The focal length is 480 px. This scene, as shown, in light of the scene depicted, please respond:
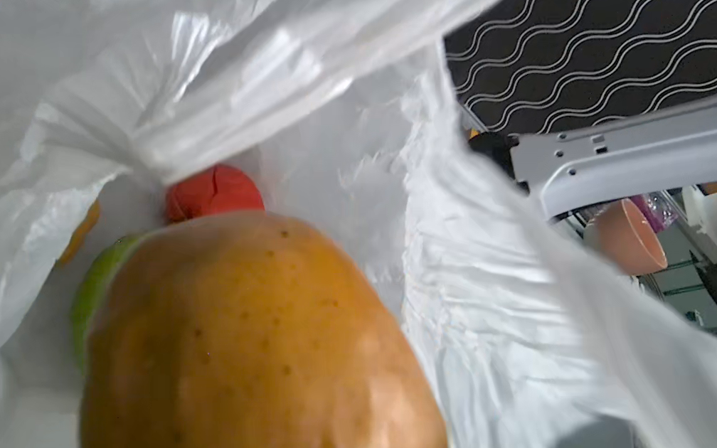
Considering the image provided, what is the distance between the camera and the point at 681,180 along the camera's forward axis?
421 millimetres

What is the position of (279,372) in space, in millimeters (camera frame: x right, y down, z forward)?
(-11, 18, 62)

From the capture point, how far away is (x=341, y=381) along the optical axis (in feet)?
0.21

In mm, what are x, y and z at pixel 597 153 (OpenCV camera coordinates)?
(189, -56, 428)

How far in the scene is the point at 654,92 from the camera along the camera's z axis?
2.266 feet

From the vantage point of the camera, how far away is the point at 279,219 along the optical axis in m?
0.08

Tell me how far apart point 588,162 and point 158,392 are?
16.87 inches

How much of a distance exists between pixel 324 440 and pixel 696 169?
43.7 centimetres

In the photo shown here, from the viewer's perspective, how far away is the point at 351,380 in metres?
0.07

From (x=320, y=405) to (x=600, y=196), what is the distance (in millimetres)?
426

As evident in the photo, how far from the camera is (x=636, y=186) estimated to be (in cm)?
42.7

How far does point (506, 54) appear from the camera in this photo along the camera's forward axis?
0.70 metres

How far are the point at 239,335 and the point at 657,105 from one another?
77.3cm

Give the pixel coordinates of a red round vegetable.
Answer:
(214,190)

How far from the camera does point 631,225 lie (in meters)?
0.85
